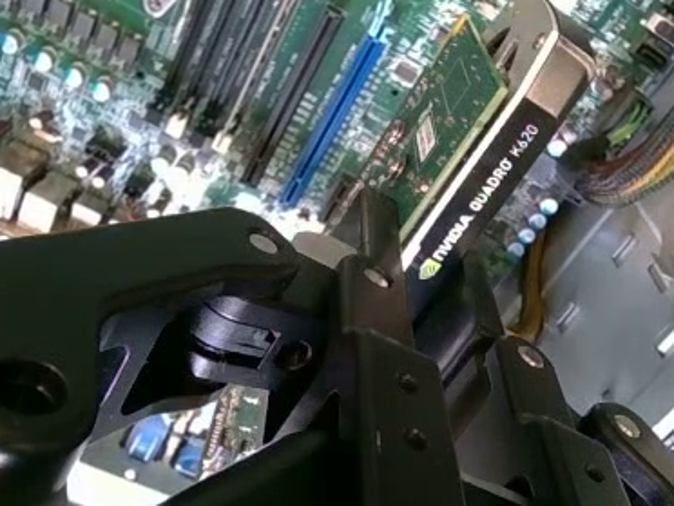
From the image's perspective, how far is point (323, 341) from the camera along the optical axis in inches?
4.39

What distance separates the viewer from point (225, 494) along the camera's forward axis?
7.2cm

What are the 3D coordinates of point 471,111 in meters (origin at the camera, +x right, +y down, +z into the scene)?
(0.025, -0.026, 0.132)

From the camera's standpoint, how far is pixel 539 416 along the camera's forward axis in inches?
4.14

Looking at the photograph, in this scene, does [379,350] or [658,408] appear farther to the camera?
[658,408]

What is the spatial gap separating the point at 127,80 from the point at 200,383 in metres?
0.251

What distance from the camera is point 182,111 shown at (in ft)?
1.048

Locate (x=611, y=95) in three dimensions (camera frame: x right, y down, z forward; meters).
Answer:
(0.117, -0.067, 0.301)

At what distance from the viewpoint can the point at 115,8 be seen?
0.313 m

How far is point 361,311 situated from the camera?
10.6 centimetres

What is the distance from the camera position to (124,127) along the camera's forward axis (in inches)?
13.35

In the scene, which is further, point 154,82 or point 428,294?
point 154,82

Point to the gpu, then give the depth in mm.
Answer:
(484,162), 128 mm

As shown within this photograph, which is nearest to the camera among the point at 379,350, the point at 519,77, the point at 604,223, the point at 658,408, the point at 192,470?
the point at 379,350

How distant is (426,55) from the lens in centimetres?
31.1

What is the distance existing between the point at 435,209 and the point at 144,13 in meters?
0.226

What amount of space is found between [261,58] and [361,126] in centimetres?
5.3

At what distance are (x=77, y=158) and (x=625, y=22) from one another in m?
0.255
